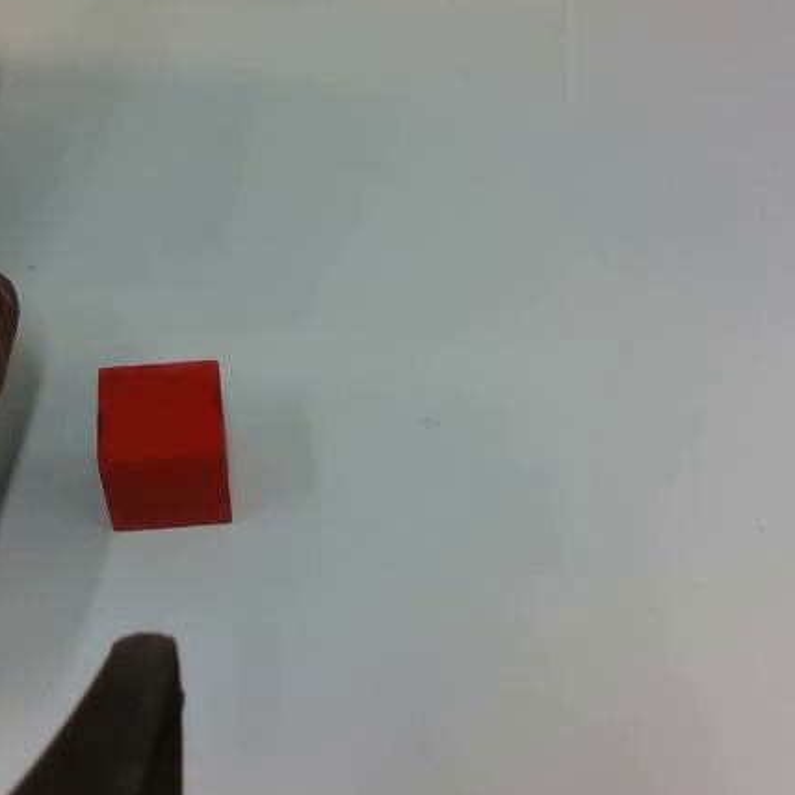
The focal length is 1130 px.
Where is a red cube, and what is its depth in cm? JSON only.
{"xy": [160, 430], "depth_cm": 43.7}
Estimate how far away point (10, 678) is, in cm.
42.7
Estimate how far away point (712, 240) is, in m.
0.559
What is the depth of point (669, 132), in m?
0.615
